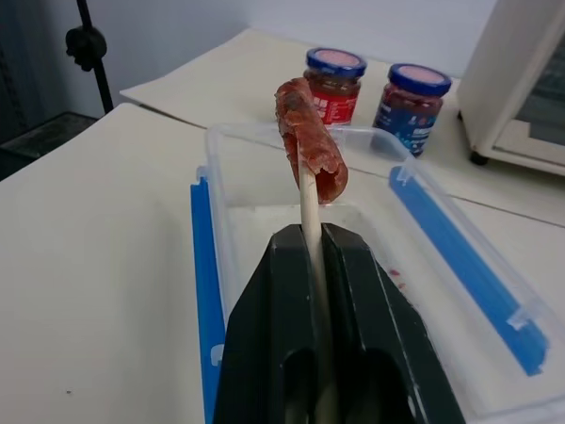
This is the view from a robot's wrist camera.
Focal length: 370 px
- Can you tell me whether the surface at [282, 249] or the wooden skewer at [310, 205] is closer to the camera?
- the surface at [282, 249]
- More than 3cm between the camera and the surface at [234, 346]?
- yes
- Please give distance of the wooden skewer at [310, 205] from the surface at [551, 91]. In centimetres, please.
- 32.3cm
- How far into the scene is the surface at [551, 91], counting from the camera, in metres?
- 0.313m
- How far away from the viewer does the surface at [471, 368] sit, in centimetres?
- 19.2cm
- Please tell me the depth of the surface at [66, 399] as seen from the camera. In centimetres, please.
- 15.9cm
